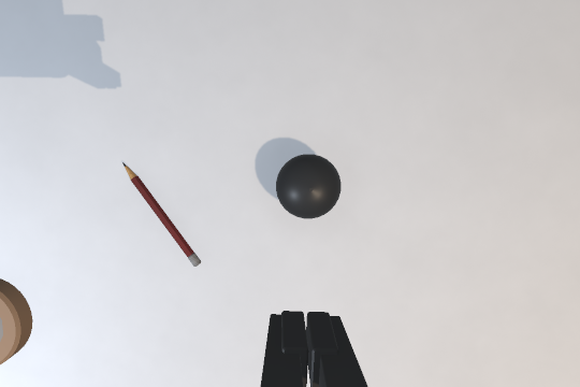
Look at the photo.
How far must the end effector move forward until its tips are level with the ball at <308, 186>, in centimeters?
18.7 cm.
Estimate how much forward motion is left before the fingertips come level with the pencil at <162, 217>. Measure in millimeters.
231 mm.
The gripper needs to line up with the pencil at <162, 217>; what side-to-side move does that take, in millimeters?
Left 117 mm.
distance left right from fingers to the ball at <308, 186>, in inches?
Right 0.7 in.
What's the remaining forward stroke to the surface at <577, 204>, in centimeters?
23.9 cm.
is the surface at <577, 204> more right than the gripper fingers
Yes.
